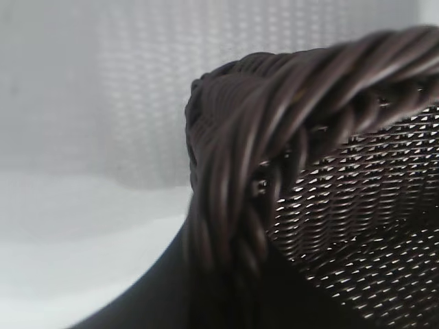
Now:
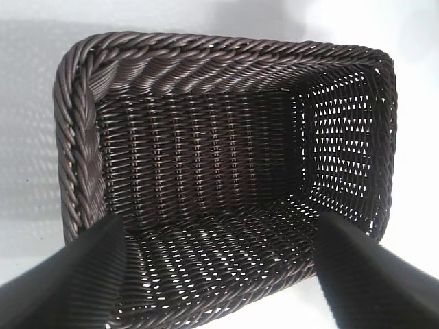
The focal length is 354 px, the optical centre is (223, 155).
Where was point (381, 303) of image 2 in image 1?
on the gripper
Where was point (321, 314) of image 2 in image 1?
hidden
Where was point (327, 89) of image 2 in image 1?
out of view
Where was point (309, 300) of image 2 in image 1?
hidden
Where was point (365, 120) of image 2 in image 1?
out of view
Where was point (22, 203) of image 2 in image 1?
[105, 197]
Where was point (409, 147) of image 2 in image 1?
out of view
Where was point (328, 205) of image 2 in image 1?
out of view
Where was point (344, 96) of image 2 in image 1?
out of view
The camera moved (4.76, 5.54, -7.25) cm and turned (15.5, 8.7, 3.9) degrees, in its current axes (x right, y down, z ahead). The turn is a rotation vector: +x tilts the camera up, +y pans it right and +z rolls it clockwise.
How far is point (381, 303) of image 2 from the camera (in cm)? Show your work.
Match in image 1: it moves with the camera, so can't triangulate
Depth: about 8.2 cm
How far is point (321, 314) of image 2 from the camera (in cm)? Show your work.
Match in image 1: hidden, so can't triangulate
Depth: about 47.5 cm
